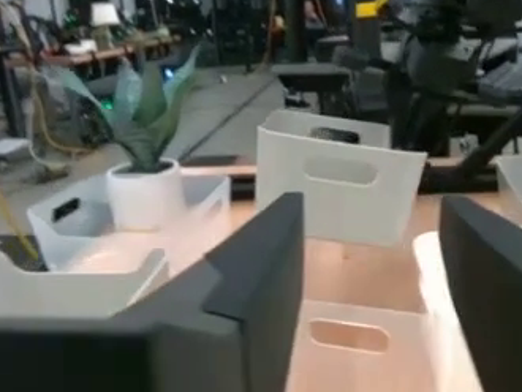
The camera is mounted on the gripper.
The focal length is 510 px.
Does the TCP fall short of the white basket at column 353, row 177 after 500 mm along its heading? (Y/N)

N

